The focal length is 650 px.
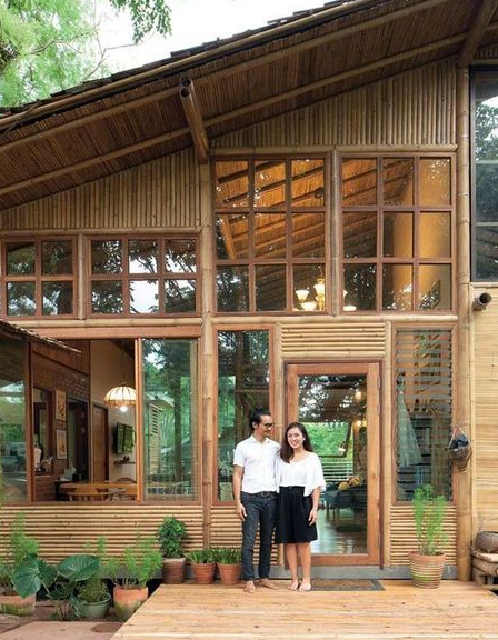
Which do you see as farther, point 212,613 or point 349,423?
point 349,423

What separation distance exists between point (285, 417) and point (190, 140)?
106 inches

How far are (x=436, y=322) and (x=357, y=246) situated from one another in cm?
101

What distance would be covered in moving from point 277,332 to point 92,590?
8.84 feet

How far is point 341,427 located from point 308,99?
3.05 metres

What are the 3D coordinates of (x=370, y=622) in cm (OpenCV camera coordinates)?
(84, 210, 451)

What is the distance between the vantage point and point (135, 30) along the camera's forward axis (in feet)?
20.1

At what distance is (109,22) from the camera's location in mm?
12756

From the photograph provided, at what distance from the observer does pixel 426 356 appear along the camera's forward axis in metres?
5.99

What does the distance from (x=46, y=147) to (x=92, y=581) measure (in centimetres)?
367

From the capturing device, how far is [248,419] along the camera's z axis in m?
5.97

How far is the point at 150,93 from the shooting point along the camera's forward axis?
203 inches

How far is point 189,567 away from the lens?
579cm

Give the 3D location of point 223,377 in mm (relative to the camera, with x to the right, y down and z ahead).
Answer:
(-232, 531, 6034)

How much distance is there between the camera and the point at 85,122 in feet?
17.2

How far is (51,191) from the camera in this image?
6.09 m

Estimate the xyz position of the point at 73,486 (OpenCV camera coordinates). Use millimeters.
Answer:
(-1941, 1842, 7211)

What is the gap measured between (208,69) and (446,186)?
8.16ft

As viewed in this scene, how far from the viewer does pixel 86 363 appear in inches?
394

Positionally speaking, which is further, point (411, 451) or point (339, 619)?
point (411, 451)
